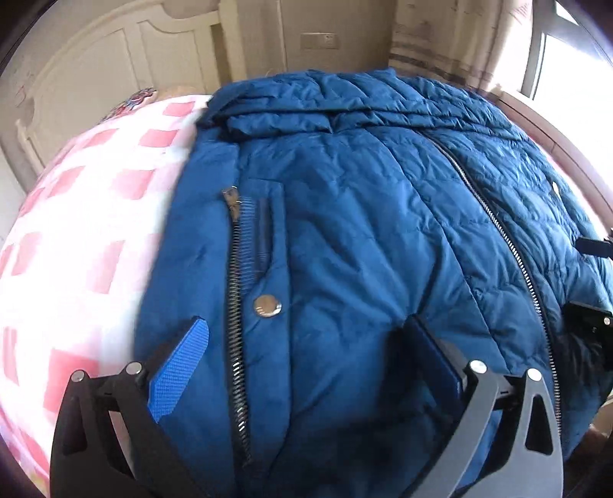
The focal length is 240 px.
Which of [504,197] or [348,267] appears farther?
[504,197]

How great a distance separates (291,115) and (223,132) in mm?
77

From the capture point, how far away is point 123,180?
0.21 metres

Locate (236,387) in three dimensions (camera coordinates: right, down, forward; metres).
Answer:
(-0.035, 0.066, 0.100)

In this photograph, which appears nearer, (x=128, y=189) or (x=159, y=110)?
(x=128, y=189)

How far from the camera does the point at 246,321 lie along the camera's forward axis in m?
0.12

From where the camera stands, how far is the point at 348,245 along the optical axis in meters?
0.14

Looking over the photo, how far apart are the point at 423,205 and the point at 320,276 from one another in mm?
92

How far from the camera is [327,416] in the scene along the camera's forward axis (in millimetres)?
89

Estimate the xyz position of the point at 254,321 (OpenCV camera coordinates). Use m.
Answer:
(-0.027, 0.036, 0.119)

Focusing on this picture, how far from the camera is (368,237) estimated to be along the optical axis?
138mm

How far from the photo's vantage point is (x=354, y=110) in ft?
0.74

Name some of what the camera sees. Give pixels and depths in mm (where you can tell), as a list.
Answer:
- white headboard [95,84]
- curtain [440,42]
- large blue quilted jacket [364,230]: 141 mm
- pocket zipper [237,276]: 137 mm

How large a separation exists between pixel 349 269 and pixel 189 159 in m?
0.20

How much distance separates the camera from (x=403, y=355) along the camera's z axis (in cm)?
10.4

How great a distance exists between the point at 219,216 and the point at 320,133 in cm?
13.7

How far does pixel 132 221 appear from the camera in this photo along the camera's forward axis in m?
0.20

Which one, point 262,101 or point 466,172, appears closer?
point 466,172
